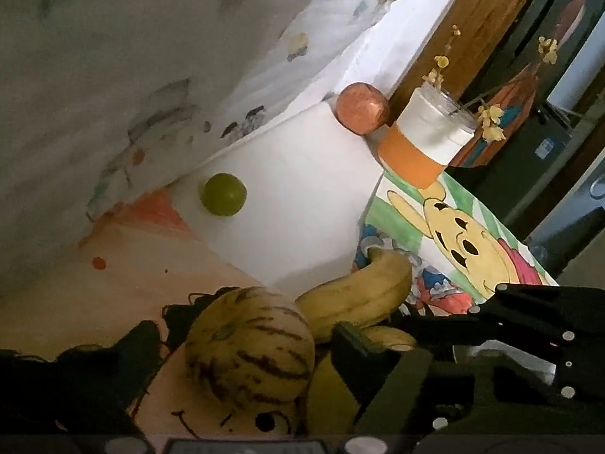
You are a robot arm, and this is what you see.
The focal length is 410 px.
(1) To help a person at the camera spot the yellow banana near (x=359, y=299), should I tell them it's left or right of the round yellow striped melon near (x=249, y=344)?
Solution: right
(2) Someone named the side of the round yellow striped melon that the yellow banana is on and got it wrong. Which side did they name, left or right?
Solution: left
